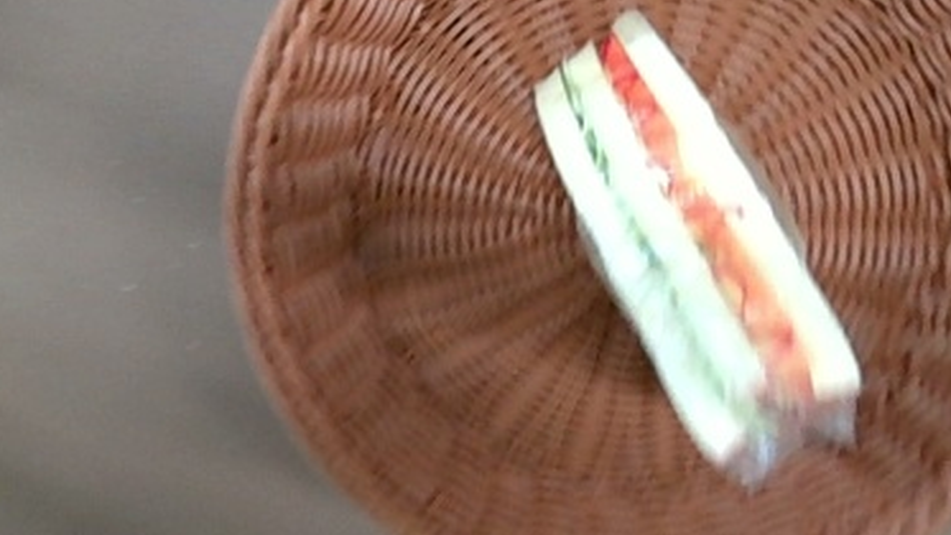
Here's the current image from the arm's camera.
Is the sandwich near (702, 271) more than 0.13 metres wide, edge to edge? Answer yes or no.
no

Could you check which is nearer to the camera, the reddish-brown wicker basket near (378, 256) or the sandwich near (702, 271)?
the sandwich

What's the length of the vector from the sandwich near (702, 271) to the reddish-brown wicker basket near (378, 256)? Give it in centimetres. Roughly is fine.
about 15 centimetres

